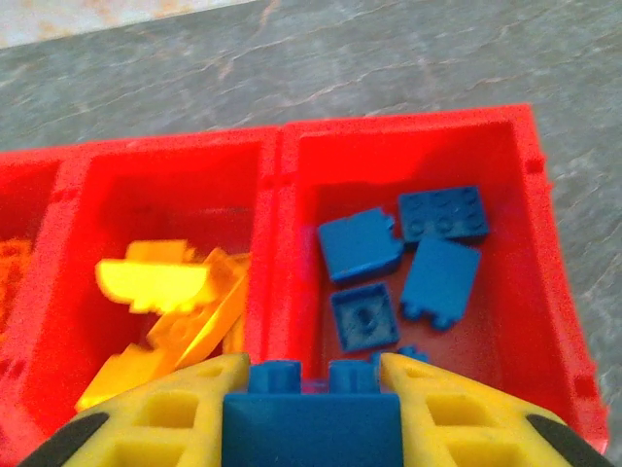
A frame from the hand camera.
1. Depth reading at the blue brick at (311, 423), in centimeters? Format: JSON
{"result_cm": 6.7}
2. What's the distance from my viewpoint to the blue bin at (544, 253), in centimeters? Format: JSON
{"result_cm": 15.0}
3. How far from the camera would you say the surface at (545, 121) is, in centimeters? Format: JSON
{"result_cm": 25.7}
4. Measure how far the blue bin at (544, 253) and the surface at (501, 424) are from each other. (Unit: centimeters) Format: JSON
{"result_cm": 10.9}
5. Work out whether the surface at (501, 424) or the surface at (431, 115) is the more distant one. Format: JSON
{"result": "surface at (431, 115)"}
